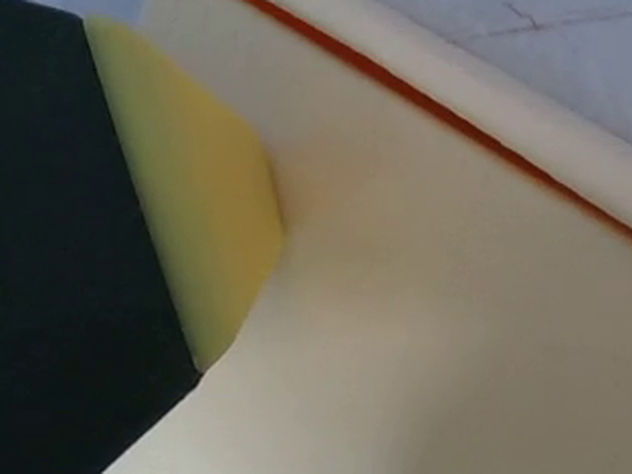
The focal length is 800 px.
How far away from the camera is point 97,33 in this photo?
8.1 cm

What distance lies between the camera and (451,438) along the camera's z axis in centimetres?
11.1

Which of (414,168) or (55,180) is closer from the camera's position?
(55,180)

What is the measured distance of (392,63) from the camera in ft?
0.37

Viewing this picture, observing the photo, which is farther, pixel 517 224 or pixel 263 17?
pixel 263 17

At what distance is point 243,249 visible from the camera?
3.74 inches

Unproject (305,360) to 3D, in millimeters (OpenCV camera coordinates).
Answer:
(-1, 20, 127)

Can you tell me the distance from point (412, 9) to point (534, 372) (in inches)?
2.92

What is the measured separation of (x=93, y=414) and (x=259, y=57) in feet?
0.22

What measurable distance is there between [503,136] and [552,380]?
0.03 m

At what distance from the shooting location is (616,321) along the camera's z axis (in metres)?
0.10

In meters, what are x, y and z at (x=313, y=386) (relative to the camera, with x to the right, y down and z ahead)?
(0.000, 0.024, 0.126)

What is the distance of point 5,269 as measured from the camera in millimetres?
72

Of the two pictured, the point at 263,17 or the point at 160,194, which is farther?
the point at 263,17

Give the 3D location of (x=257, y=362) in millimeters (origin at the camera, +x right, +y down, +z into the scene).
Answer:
(-10, 21, 135)

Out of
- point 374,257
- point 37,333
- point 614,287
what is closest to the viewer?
point 37,333

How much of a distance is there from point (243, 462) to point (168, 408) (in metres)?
0.06

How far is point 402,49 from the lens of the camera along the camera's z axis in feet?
0.37

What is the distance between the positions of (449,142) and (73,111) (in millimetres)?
50

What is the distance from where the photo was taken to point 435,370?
111 mm

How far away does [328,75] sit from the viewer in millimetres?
118

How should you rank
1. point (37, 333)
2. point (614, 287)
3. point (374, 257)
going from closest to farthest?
point (37, 333) → point (614, 287) → point (374, 257)

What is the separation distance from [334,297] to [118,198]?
0.162 ft
